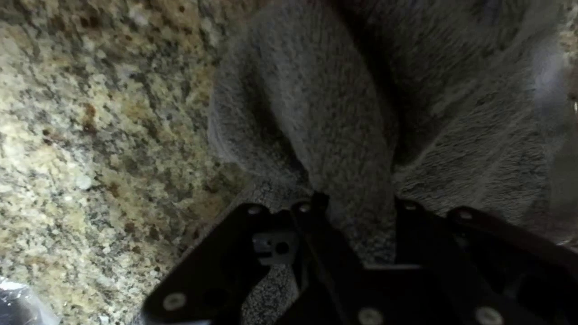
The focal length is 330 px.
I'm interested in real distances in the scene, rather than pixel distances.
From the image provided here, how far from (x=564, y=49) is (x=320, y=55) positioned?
15.4cm

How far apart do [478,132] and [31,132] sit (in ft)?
0.837

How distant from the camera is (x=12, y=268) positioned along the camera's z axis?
8.97 inches

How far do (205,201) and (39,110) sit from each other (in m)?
0.107

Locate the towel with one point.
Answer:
(334,113)

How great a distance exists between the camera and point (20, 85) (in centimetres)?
18.5

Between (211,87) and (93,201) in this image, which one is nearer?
(211,87)

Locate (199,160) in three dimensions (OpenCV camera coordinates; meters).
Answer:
(-0.057, -0.002, 0.207)

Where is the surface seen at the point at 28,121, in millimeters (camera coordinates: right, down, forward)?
(-152, -24, 192)

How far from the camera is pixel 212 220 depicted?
22.3cm

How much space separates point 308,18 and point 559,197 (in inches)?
7.30

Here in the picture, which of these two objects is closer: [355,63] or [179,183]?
[355,63]

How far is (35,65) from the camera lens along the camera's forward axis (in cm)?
18.2

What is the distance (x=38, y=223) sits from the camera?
21.6cm

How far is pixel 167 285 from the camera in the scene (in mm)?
86

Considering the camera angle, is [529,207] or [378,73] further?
[529,207]

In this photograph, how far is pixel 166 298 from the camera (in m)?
0.082

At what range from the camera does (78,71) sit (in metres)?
0.184
